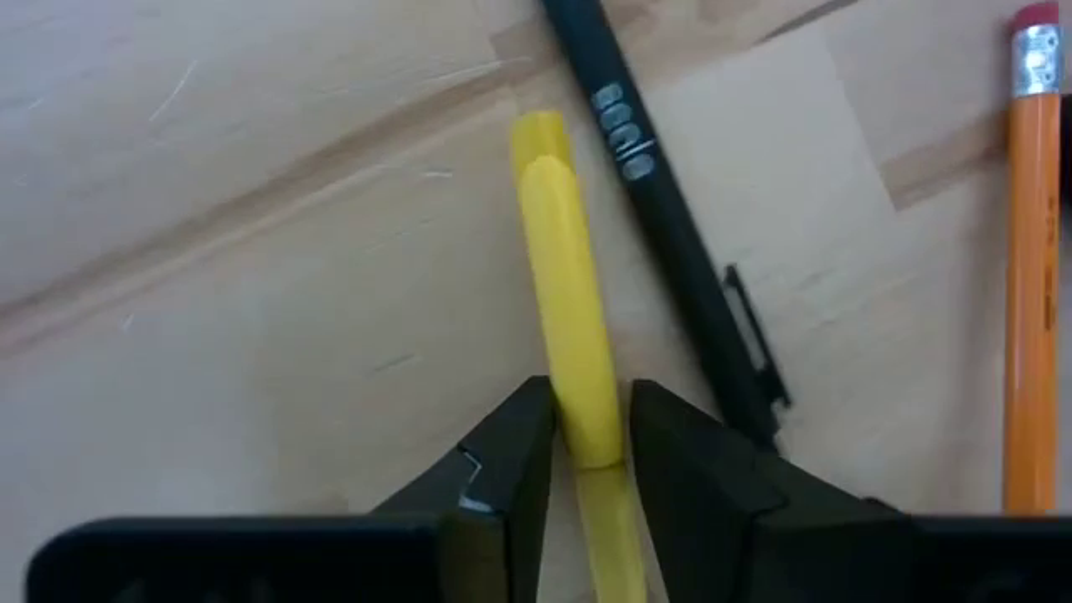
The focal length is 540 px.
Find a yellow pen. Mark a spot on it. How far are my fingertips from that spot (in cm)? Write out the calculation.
Where the fingertips would meet: at (591, 402), depth ≈ 11.0 cm
Yellow pen: at (566, 342), depth ≈ 8.9 cm
Ahead = object depth - fingertip depth = 8.9 - 11.0 = -2.1 cm
Right of the fingertips ≈ -0.6 cm
Down from the fingertips ≈ -1.3 cm
Distance = √(ahead² + right² + down²) = √((-2.1)² + (-0.6)² + (-1.3)²) = 2.5 cm
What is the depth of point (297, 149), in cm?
9.7
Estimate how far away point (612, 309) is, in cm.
10.2
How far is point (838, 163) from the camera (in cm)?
10.2
